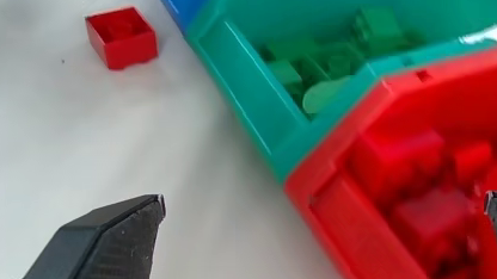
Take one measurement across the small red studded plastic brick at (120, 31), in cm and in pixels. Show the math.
Actual size ≈ 3.5 cm
Opposite edges: (116, 11), (129, 65)
Size in pixels = sqrt((129 - 116)^2 + (65 - 11)^2) = 56 px
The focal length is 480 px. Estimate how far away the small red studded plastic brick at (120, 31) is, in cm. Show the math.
Distance from the camera = focal length * actual size / size in pixels = 480 * 3.5 / 56 = 30.0 cm
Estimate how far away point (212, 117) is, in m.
0.28
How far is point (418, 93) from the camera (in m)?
0.20
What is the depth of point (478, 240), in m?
0.19
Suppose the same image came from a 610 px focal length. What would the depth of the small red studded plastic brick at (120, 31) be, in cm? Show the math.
Distance from the camera = focal length * actual size / size in pixels = 610 * 3.5 / 56 = 38.1 cm
